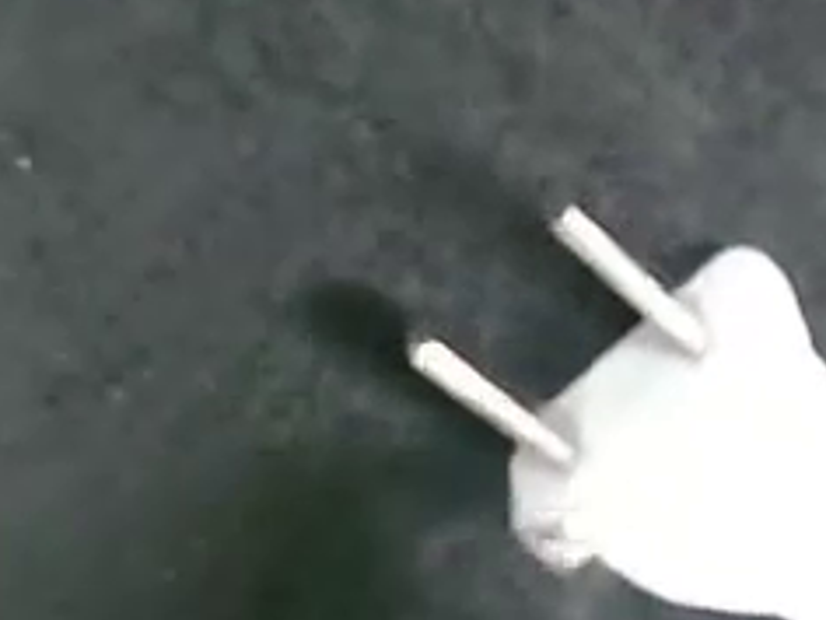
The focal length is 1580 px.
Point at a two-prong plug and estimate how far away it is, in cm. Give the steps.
Pixel: (719, 495)
Opposite edges: (703, 608), (808, 329)
Size in the image = √((808 - 703)² + (608 - 329)²) = 298 px
Actual size ≈ 2.3 cm
Depth = focal length × actual size / size in the image = 1580 × 2.3 / 298 = 12.2 cm
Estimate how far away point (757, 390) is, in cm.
11.5
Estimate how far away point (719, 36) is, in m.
0.105
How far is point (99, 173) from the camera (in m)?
0.102
